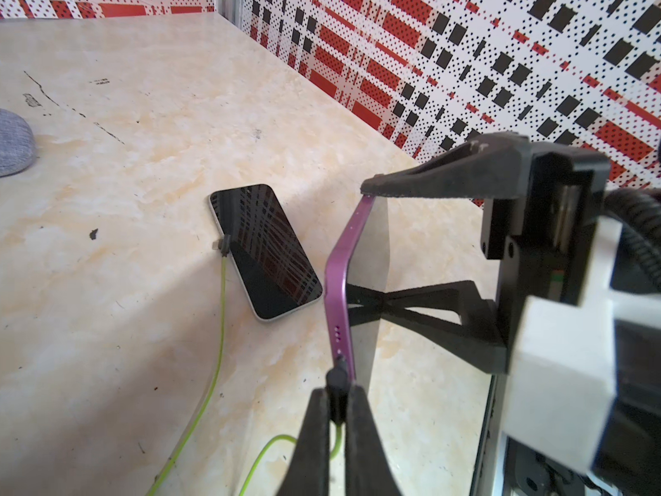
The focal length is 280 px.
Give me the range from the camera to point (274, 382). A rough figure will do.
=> ~9 in
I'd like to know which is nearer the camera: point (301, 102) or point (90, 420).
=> point (90, 420)
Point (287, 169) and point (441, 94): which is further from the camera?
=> point (441, 94)
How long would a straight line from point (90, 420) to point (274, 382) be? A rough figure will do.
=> ~5 in
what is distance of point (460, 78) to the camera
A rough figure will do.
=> ~18 in
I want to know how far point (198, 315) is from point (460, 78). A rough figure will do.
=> ~20 in
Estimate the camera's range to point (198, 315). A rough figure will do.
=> ~9 in
